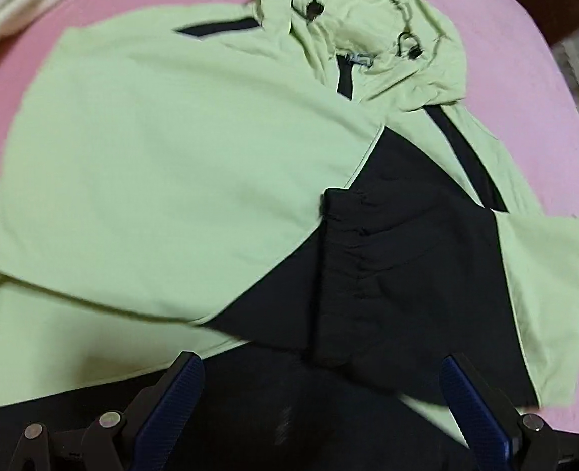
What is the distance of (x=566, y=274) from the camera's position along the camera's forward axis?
251 millimetres

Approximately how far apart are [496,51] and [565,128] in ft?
0.652

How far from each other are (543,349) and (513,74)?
1.364 ft

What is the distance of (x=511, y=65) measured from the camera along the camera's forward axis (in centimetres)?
36.9

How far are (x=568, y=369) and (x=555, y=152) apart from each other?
310mm

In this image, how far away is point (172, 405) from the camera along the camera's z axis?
0.082 metres

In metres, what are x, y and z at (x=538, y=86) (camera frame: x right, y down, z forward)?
(0.439, -0.296, 0.389)

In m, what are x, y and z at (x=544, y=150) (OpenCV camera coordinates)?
(0.343, -0.132, 0.313)

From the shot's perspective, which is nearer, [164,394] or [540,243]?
[164,394]

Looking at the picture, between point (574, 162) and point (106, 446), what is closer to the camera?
point (106, 446)

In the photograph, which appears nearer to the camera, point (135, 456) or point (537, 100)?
point (135, 456)

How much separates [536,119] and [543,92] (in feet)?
0.495

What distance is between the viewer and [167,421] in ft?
0.253

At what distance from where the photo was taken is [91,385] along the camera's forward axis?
0.152 meters

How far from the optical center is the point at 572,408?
210 mm

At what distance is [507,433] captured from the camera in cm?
5.4

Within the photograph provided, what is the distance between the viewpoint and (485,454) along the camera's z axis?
59 mm
